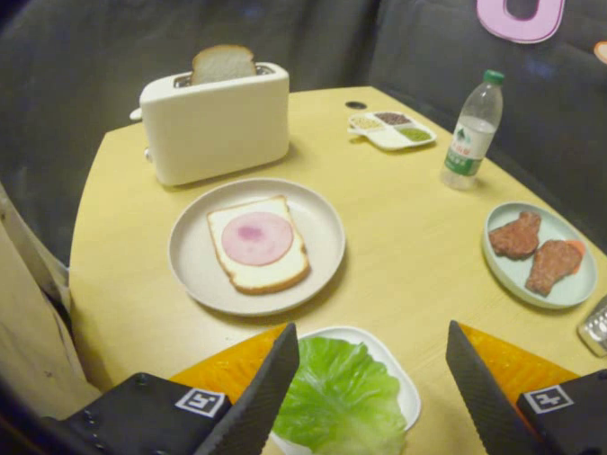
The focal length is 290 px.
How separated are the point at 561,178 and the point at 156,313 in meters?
0.758

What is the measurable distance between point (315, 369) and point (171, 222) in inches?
11.36

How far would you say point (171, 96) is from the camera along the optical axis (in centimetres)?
31.3

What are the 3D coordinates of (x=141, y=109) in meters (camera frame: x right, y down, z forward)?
(-0.228, -0.168, 0.317)

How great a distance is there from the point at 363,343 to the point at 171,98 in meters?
0.390

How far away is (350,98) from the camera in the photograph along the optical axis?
71.8 cm

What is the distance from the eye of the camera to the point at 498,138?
1.846ft

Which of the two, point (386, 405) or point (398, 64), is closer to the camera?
point (386, 405)

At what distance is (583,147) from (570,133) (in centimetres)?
4.3

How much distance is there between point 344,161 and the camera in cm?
49.2

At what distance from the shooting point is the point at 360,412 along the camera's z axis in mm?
206

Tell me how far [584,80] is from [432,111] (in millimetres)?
454

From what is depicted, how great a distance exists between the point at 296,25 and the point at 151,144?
70.6 cm

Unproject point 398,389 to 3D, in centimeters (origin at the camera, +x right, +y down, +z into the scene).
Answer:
(7.8, 17.8, 22.8)

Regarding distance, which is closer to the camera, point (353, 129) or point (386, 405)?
point (386, 405)

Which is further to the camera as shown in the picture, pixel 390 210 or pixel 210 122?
pixel 390 210

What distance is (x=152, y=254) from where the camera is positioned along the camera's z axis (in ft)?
1.157

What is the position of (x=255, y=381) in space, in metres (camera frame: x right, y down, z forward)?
(-0.021, 0.063, 0.093)

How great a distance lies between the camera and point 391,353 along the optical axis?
0.266 m

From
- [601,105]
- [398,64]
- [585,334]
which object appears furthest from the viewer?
[398,64]

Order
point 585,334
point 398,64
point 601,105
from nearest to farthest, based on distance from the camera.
point 585,334, point 601,105, point 398,64

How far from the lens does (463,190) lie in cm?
43.6

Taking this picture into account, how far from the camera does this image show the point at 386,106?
26.98 inches
